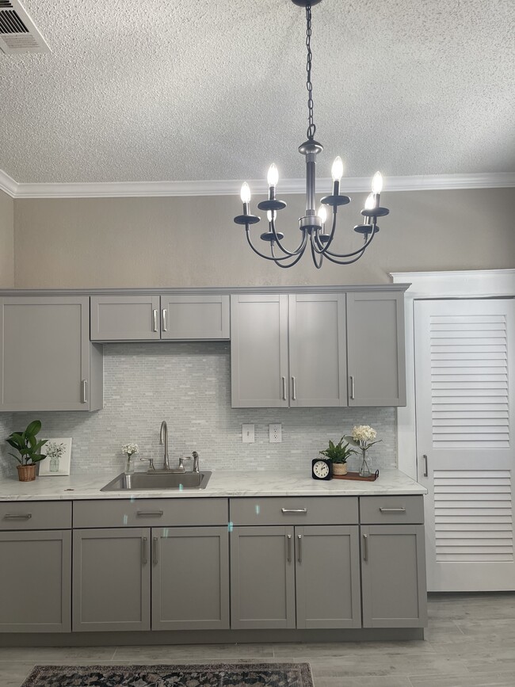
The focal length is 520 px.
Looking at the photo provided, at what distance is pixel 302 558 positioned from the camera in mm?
3039

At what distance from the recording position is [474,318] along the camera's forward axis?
3.70m

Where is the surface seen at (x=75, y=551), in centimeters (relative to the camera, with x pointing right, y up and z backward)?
(-106, -121, -303)

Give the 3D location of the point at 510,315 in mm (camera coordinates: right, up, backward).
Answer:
(1793, 196, -3693)

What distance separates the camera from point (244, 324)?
342 centimetres

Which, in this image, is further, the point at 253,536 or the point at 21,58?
the point at 253,536

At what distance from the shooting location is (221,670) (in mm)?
2771

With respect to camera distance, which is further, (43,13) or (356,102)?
(356,102)

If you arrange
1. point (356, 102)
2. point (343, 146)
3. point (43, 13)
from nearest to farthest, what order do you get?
point (43, 13)
point (356, 102)
point (343, 146)

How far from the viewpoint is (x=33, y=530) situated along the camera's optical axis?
9.96ft

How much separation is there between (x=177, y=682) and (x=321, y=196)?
10.3 feet

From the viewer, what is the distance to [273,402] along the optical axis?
3.40 m

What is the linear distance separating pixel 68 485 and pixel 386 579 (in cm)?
201

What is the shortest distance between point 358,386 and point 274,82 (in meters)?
1.87

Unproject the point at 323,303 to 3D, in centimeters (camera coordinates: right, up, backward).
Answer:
(44, 27, -343)

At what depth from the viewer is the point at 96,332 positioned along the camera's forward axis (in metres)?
3.41

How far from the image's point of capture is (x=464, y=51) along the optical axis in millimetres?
2283

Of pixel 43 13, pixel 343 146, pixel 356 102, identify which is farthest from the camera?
pixel 343 146

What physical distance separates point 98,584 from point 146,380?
1.34 meters

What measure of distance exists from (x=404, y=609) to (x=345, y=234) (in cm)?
246

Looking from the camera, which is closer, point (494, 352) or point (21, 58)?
point (21, 58)

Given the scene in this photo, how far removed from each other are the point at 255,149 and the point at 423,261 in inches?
57.3

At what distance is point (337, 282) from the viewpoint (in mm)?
3732
